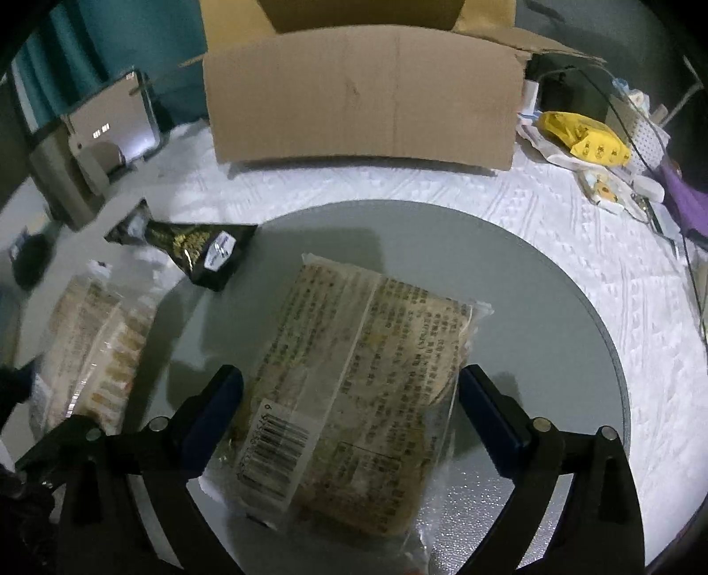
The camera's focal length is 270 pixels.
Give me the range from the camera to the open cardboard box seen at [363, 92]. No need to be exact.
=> About 164 millimetres.
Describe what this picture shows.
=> A black two-fingered gripper is positioned around a clear-wrapped brown packet on a round grey surface, with another packet, a black pouch, a cardboard box and assorted items on a white covering around it.
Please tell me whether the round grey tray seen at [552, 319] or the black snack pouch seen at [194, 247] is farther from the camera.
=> The black snack pouch.
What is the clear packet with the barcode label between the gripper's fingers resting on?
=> a round grey surface
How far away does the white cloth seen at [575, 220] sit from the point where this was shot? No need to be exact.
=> About 176 millimetres.
